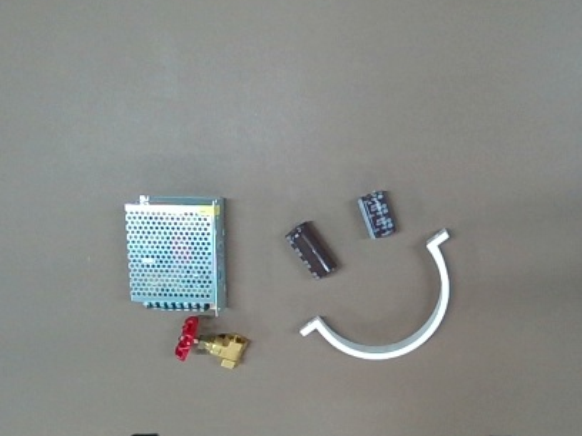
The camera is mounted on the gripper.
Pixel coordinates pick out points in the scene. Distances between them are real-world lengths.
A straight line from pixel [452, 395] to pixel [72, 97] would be 55.3cm long.
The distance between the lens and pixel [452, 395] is 62.4cm.
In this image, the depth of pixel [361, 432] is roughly 64.8cm.
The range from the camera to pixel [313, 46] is 60.6cm.
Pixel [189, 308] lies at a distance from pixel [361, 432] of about 25.4cm.
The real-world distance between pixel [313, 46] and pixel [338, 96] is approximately 5.9cm.
